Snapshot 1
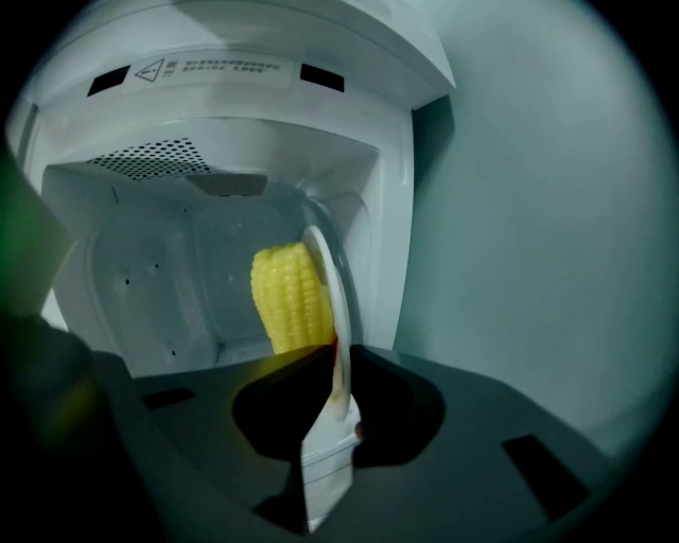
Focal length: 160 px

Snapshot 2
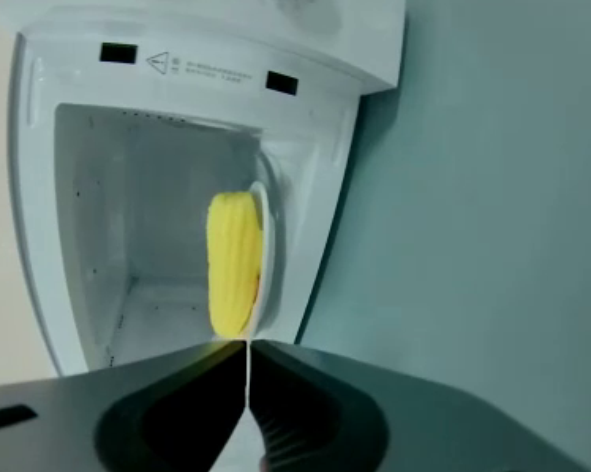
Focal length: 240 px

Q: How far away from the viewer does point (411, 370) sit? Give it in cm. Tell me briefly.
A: 13.9 cm from the camera.
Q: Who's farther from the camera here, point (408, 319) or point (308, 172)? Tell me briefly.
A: Looks like point (308, 172).
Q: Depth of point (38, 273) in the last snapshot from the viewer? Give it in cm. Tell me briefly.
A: 11.1 cm.
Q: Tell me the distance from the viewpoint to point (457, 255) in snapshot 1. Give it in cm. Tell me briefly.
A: 8.0 cm, roughly.
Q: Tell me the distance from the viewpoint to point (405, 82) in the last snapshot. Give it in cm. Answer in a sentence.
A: It's roughly 14.5 cm from the lens.
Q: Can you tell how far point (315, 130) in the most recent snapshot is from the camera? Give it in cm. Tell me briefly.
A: Roughly 15.8 cm.
